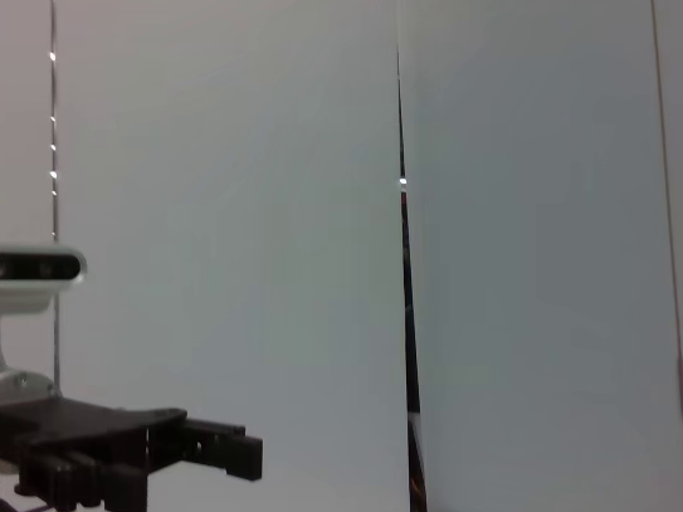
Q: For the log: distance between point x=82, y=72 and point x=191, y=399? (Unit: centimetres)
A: Somewhere around 36.1 centimetres.
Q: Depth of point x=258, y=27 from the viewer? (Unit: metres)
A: I'd say 0.881 metres.
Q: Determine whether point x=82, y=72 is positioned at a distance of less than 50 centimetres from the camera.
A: No
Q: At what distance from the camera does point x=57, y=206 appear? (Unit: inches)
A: That's 30.2 inches.
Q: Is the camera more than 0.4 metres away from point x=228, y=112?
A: Yes
